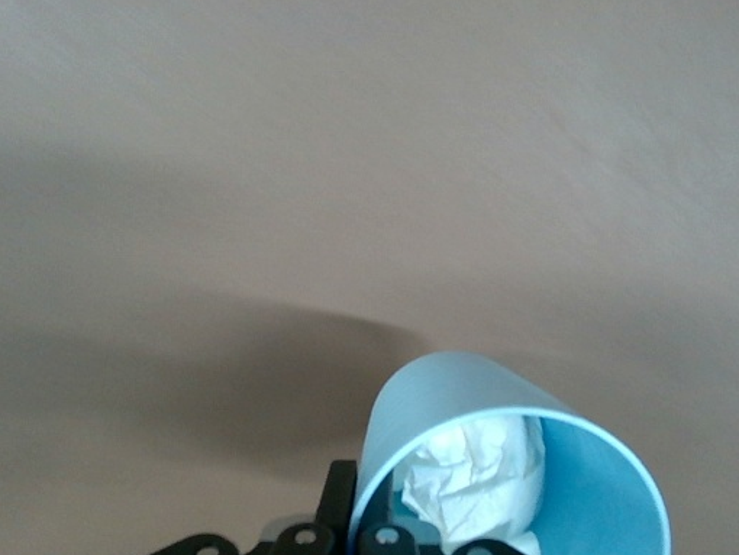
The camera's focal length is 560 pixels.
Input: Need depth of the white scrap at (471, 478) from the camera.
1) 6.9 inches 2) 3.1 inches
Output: 1) 6.9 inches
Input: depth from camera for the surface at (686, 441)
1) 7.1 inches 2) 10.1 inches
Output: 2) 10.1 inches
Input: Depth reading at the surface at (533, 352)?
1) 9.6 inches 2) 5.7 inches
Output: 1) 9.6 inches
